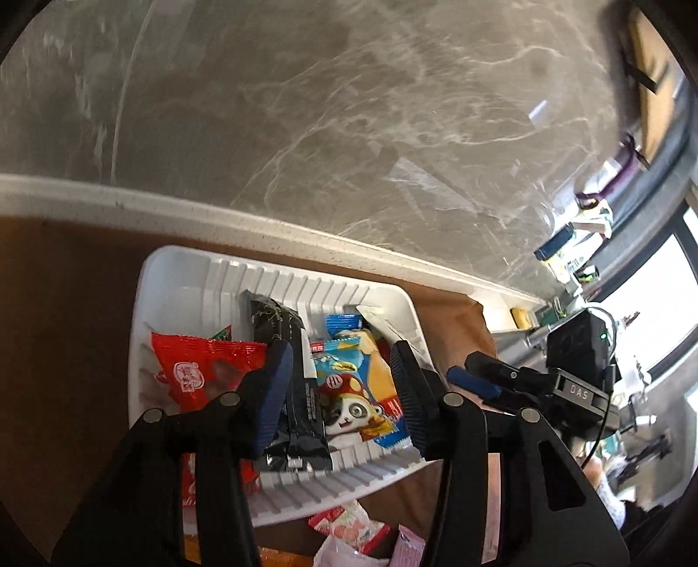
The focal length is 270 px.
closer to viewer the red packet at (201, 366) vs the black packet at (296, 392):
the red packet
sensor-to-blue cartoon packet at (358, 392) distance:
18.1 centimetres
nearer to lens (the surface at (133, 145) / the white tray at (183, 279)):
the surface at (133, 145)
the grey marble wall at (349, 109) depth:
15.2 centimetres
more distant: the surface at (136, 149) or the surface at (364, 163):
the surface at (364, 163)
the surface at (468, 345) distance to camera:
40.0 centimetres
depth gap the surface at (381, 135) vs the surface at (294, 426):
2.4 centimetres
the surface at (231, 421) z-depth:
6.9 centimetres
